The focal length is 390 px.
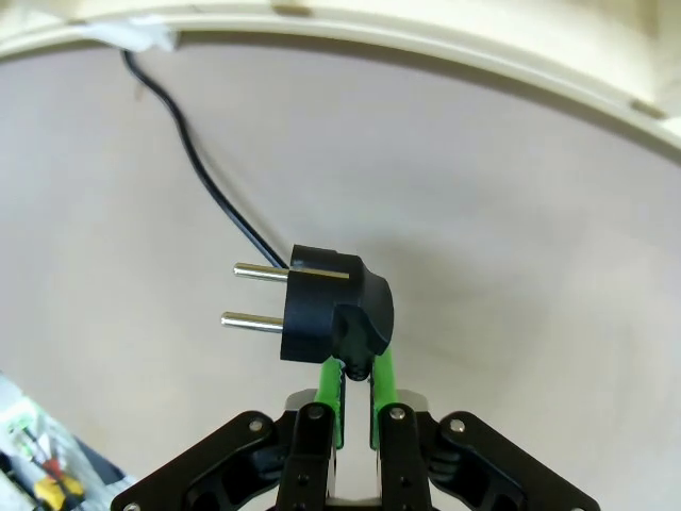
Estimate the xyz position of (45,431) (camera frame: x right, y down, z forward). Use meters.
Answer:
(-0.579, 0.327, 0.540)

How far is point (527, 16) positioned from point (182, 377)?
0.328m

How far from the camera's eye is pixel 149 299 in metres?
0.278

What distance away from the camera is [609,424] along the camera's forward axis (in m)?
0.213

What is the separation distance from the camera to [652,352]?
202mm

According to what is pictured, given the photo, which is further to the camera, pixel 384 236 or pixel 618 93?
pixel 384 236

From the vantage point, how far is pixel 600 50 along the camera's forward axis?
133 mm

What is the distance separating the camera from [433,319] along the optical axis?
0.767ft

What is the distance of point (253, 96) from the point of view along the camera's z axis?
0.796 ft

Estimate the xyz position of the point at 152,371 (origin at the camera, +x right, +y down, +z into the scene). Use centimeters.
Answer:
(-15.6, 8.8, 28.6)

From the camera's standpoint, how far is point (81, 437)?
324 millimetres

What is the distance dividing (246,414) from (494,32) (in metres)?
0.182

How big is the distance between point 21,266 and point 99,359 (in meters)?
0.155

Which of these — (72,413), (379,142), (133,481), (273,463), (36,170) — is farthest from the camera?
(133,481)

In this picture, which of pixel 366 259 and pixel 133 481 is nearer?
pixel 366 259

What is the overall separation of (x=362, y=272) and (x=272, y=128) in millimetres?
164

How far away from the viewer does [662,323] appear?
19.9 centimetres

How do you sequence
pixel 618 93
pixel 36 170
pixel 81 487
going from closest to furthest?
1. pixel 618 93
2. pixel 36 170
3. pixel 81 487

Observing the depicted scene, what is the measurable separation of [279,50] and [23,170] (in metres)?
0.313

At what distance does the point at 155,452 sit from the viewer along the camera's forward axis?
0.298 metres

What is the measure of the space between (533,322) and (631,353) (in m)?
0.083

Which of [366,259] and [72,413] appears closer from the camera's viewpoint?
[366,259]

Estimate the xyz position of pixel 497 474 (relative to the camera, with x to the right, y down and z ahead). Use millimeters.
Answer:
(38, 51, 78)
